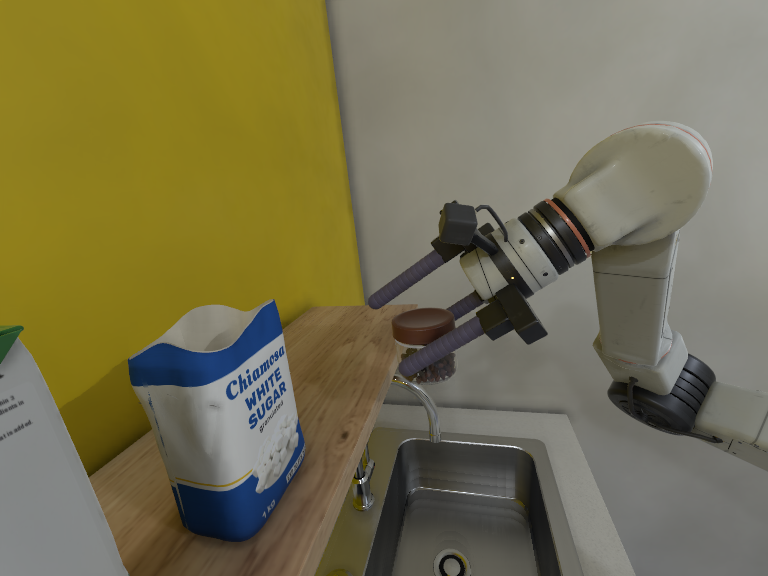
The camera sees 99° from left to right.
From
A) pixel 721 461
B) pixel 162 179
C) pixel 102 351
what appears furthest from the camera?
pixel 721 461

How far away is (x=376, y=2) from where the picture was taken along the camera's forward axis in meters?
0.851

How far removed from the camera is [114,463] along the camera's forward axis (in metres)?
0.317

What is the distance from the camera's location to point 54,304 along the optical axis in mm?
286

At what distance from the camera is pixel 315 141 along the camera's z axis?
791 millimetres

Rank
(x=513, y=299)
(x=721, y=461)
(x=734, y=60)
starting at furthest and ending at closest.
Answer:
(x=721, y=461) → (x=734, y=60) → (x=513, y=299)

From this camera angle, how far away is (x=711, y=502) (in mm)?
1013

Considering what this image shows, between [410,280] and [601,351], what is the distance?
317 millimetres

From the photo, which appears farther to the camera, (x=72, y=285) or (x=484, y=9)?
(x=484, y=9)

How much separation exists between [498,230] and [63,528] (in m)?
0.310

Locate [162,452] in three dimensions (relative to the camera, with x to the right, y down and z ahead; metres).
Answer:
(-0.146, 0.108, 0.217)

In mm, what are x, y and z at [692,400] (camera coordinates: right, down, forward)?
(417, 152, 445)

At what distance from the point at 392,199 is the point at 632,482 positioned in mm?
1181

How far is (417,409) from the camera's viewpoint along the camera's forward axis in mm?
1139

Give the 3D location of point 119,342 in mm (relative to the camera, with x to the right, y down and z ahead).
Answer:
(-271, 56, 338)

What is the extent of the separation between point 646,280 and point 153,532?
1.484ft

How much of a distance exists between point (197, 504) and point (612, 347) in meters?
0.464

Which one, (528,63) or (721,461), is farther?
(721,461)

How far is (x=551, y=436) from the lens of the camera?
3.129 ft

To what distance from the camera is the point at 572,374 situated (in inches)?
39.53

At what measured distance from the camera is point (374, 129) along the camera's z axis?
0.940 metres

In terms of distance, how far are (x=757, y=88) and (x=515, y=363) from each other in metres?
0.850

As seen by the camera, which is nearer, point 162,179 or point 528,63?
point 162,179
